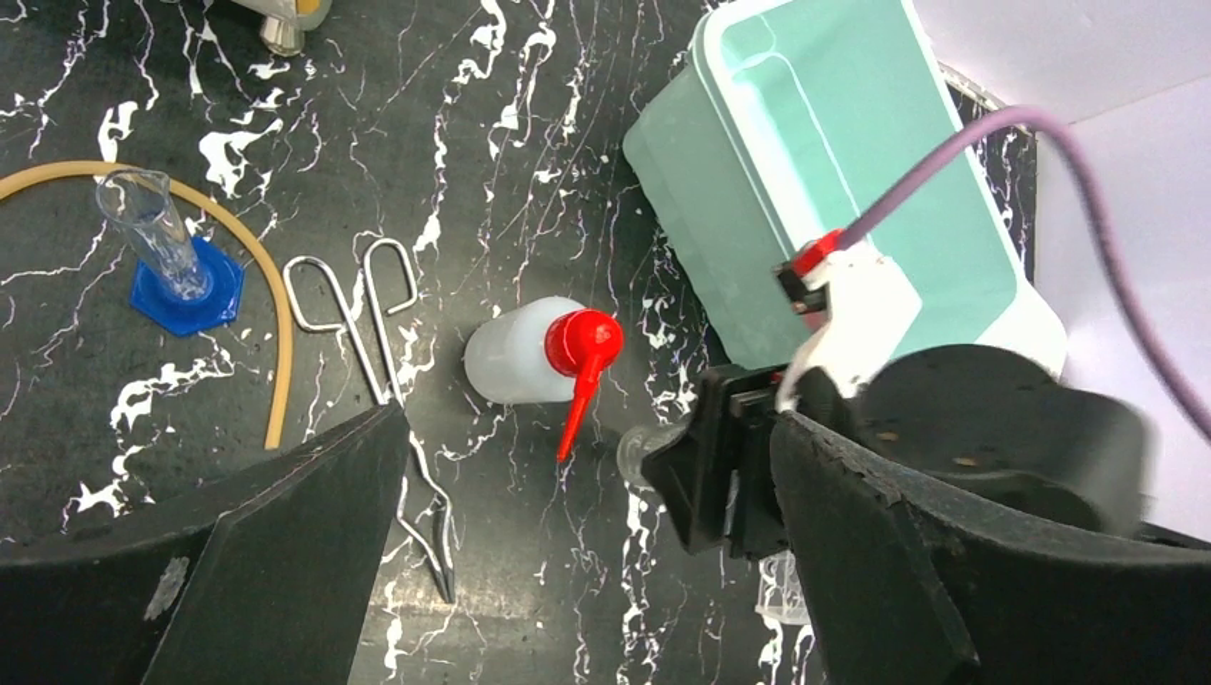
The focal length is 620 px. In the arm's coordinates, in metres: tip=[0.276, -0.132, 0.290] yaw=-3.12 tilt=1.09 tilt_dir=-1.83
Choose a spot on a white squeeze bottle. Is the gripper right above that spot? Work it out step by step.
White squeeze bottle: pixel (544, 348)
Spot straight below the gripper: (385, 429)
Offset right in the picture ≈ 0.059 m
Offset up in the picture ≈ 0.042 m
Picture right, in the arm's axes = (cos(yaw), sin(yaw)) = (cos(-3.12), sin(-3.12)) = (-1.000, -0.022)
Picture up, in the arm's axes = (-sin(yaw), cos(yaw)) = (0.022, -1.000)
Move = offset right × picture right + offset up × picture up = 0.059 × (-1.000, -0.022) + 0.042 × (0.022, -1.000) = (-0.058, -0.043) m
New position = tip + move = (0.276, -0.132) + (-0.058, -0.043) = (0.218, -0.175) m
Distance to move = √((-0.058)² + (-0.043)²) = 0.072 m
Lined up (within 0.02 m)? 0.072 ≥ 0.02, so no
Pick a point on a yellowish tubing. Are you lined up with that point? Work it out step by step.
Yellowish tubing: pixel (60, 170)
Spot straight below the gripper: (385, 429)
Offset right in the picture ≈ -0.174 m
Offset up in the picture ≈ 0.135 m
Picture right, in the arm's axes = (cos(yaw), sin(yaw)) = (cos(-3.12), sin(-3.12)) = (-1.000, -0.022)
Picture up, in the arm's axes = (-sin(yaw), cos(yaw)) = (0.022, -1.000)
Move = offset right × picture right + offset up × picture up = -0.174 × (-1.000, -0.022) + 0.135 × (0.022, -1.000) = (0.177, -0.131) m
New position = tip + move = (0.276, -0.132) + (0.177, -0.131) = (0.453, -0.263) m
Distance to move = √(0.177² + (-0.131)²) = 0.220 m
Lined up (within 0.02 m)? 0.220 ≥ 0.02, so no
